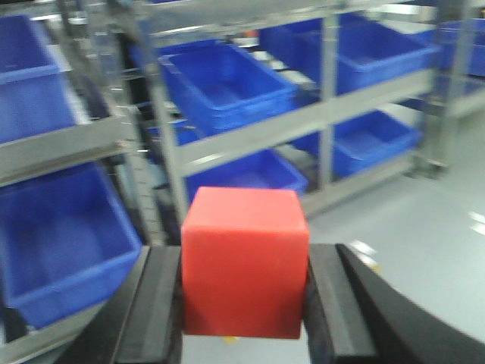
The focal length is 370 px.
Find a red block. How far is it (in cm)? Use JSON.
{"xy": [244, 265], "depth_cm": 9.8}
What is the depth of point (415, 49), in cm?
158.2
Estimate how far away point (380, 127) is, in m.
1.879
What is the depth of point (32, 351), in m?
1.147
